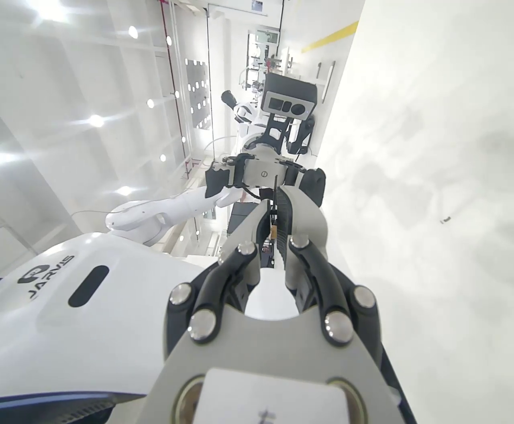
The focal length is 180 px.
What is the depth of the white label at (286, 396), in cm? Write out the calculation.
Actual span ≈ 3.7 cm
Endpoints: (200, 396), (345, 396)
Apparent span = 345 - 200 = 145 px
Depth = focal length * actual span / apparent span = 180 * 3.7 / 145 = 4.6 cm
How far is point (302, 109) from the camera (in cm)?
22.4
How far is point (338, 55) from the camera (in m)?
2.17
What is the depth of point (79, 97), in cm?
353.6
